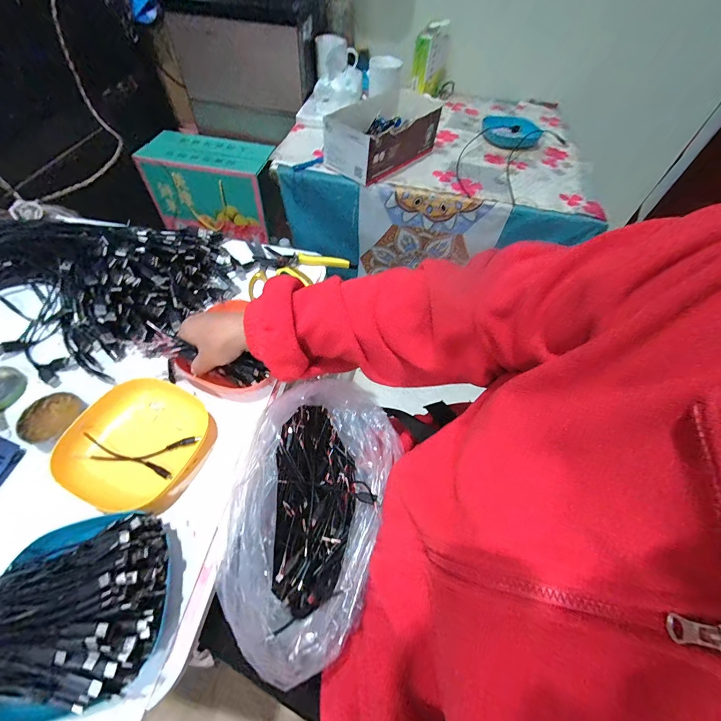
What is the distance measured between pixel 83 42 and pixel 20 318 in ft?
2.148

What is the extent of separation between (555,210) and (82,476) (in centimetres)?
88.5

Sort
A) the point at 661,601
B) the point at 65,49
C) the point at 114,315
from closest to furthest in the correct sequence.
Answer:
the point at 661,601 → the point at 114,315 → the point at 65,49

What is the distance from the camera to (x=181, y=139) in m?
0.896

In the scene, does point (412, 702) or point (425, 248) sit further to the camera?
point (425, 248)

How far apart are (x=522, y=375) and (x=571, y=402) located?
0.154 ft

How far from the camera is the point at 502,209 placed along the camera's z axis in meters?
0.699

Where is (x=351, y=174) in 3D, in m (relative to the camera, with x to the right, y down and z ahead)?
(-0.018, -0.384, 0.692)

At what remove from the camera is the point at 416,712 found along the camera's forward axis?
280mm

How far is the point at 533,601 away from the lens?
19.5 centimetres

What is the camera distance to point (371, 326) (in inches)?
13.59

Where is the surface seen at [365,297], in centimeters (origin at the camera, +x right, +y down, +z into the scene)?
(0.6, -6.5, 34.3)

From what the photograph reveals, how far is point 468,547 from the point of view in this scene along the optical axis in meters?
0.229

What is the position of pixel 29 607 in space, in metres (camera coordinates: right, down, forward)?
(-0.249, 0.185, 0.252)

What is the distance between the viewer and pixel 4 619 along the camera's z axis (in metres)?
0.247

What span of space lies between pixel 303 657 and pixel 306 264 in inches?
20.01

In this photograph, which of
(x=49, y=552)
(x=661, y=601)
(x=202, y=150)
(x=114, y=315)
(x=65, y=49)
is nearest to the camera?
(x=661, y=601)

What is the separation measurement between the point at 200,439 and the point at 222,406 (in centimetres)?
4.8

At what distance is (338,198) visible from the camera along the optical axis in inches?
29.10

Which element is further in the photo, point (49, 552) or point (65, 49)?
point (65, 49)

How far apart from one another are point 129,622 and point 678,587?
357 mm

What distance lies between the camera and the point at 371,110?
726 millimetres

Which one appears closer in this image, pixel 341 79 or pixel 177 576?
pixel 177 576
